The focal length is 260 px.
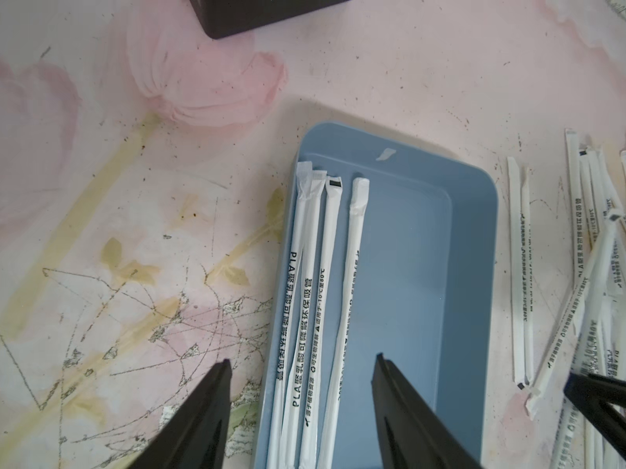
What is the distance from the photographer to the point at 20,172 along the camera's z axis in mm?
155

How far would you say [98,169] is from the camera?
0.17 meters

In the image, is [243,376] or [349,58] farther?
[349,58]

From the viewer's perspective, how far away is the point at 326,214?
8.40 inches

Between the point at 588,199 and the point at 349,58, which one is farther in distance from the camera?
the point at 588,199

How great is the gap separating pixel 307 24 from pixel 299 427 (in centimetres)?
30.9

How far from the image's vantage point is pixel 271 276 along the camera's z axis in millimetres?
204

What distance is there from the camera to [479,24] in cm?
29.7

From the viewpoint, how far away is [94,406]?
164 mm

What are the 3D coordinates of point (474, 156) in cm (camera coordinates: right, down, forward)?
(17.0, -7.7, 28.2)

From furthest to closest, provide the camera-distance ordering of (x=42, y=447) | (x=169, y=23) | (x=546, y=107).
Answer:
(x=546, y=107) → (x=169, y=23) → (x=42, y=447)

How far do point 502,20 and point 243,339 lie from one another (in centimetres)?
42.7

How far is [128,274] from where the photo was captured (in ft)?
0.57

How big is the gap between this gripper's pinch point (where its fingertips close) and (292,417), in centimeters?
13.0

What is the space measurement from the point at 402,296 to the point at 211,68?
9.29 inches

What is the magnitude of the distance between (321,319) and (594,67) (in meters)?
0.49

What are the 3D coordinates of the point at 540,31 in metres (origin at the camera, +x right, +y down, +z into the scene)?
(0.284, -0.237, 0.333)

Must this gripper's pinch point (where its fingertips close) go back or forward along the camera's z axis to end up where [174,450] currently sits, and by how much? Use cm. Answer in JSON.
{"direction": "back", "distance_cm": 3.7}

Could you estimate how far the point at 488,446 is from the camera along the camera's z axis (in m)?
0.27

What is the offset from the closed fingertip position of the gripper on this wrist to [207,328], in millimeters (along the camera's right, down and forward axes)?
(-73, 15, 92)

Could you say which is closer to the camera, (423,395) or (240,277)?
(240,277)

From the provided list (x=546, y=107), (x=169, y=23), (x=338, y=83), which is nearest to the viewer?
(x=169, y=23)

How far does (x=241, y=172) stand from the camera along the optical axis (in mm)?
200

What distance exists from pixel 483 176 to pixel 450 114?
0.275ft

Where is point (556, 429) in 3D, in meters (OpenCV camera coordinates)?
(0.272, 0.205, 0.307)

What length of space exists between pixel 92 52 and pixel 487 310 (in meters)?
0.35

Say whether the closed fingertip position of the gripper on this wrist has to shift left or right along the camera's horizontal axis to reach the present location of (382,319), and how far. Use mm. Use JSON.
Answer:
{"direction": "right", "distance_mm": 63}
